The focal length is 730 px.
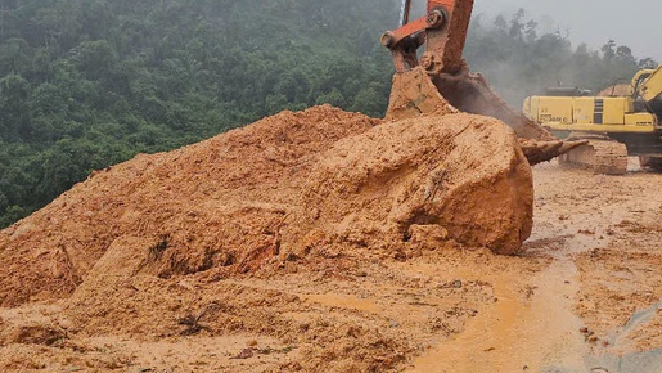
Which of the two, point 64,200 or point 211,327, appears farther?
point 64,200

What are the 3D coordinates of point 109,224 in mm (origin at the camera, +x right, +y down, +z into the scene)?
(-1951, 331, 6484)

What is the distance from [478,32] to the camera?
5766 cm

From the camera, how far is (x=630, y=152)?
608 inches

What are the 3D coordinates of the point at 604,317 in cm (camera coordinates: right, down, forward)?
(152, 72, 401)

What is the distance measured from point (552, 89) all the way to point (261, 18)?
1561 inches

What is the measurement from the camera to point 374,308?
417cm

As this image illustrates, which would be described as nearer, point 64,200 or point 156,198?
point 156,198

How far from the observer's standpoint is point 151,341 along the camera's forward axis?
12.9 ft

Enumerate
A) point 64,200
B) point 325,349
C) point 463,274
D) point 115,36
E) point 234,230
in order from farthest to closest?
point 115,36
point 64,200
point 234,230
point 463,274
point 325,349

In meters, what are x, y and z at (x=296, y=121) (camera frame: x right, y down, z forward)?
(-0.40, -0.76, 8.46)

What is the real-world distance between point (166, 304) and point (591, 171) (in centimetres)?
1139

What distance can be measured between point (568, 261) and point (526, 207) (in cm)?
51

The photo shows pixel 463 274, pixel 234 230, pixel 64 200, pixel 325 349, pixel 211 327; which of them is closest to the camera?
pixel 325 349

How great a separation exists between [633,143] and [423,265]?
12014mm

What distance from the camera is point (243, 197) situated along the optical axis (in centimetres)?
658

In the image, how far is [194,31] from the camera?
159ft

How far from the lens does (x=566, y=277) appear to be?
16.1 ft

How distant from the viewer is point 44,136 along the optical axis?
3237 centimetres

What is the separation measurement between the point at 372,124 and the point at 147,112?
3055 centimetres

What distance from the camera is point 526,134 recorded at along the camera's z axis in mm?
9060

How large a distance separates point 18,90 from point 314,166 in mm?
29945
